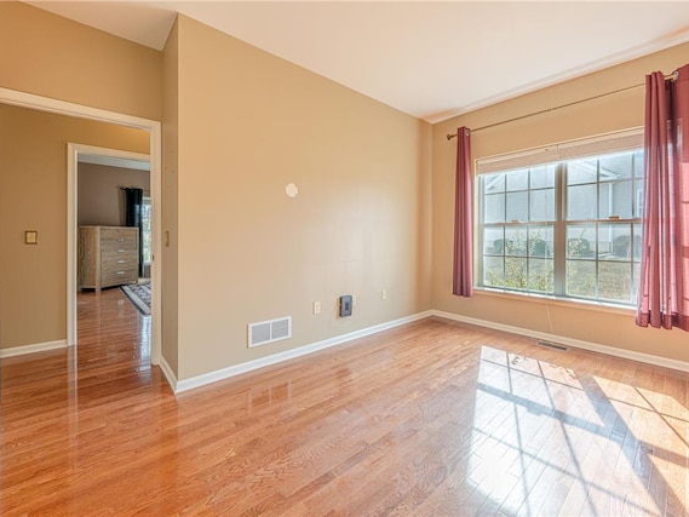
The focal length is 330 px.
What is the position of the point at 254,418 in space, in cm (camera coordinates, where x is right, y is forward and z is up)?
(-57, 212, -102)

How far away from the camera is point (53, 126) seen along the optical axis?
3.35m

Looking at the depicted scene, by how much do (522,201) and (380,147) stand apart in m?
1.79

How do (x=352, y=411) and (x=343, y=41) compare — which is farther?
(x=343, y=41)

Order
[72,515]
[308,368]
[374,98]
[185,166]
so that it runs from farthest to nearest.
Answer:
[374,98] > [308,368] > [185,166] > [72,515]

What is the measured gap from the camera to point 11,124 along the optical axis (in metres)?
3.14

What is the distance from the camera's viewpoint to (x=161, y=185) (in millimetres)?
2859

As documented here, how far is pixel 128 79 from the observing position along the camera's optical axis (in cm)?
276

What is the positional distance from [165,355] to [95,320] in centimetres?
248

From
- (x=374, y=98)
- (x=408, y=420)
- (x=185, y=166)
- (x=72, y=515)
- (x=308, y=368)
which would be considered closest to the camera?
(x=72, y=515)

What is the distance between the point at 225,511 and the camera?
55.2 inches

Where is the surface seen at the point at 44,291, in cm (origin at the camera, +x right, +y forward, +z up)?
(-295, 331, -32)

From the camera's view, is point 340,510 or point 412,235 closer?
point 340,510

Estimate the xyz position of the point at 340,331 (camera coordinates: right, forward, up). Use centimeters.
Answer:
(-3, 357, -78)

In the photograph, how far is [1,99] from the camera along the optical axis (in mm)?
2302

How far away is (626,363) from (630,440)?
4.67 feet

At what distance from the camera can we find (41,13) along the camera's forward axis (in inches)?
95.0

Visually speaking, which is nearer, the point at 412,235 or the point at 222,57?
the point at 222,57

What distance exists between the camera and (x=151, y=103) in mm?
2863

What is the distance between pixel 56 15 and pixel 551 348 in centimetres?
510

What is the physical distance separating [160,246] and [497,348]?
11.0 feet

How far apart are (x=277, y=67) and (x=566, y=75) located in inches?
110

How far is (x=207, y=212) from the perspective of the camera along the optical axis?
2.56m
